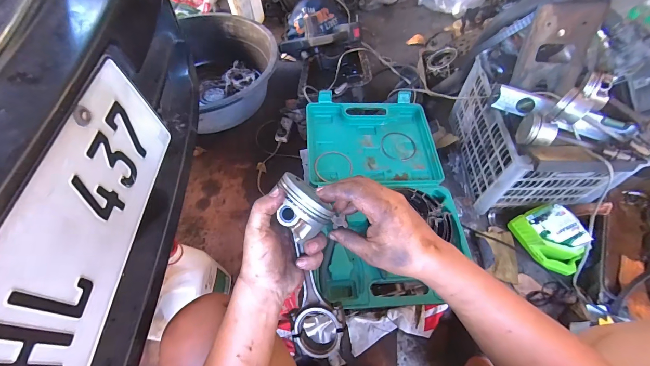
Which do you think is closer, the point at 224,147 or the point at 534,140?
the point at 534,140

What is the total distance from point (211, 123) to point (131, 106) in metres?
0.66

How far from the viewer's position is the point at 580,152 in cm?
64.3

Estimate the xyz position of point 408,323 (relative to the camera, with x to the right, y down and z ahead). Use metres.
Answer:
(0.206, 0.345, 0.723)

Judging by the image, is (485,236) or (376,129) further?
(485,236)

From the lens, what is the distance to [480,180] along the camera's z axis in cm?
86.8

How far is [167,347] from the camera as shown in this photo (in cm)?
34.5

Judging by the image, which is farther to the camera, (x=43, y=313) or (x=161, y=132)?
(x=161, y=132)

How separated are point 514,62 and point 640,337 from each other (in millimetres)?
661

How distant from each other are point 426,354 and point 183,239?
737 mm

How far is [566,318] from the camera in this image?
739mm

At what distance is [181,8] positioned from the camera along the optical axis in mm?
1534

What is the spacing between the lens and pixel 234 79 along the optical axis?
1175 mm

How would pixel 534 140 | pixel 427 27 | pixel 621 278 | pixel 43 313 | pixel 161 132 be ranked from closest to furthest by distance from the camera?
pixel 43 313, pixel 161 132, pixel 534 140, pixel 621 278, pixel 427 27

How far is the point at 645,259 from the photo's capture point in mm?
789

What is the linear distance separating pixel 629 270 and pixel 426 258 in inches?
33.12

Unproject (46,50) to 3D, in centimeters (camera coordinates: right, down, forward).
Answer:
(-27.7, -13.2, 29.3)

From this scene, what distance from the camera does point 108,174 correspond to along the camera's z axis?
316 millimetres

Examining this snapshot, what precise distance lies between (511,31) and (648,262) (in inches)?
27.32

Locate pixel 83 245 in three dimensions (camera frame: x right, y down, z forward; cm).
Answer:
(-23.0, 5.9, 28.0)

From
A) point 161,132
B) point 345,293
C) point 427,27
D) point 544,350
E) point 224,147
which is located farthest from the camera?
point 427,27

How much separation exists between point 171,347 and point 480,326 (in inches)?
13.35

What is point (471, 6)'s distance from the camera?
132.5cm
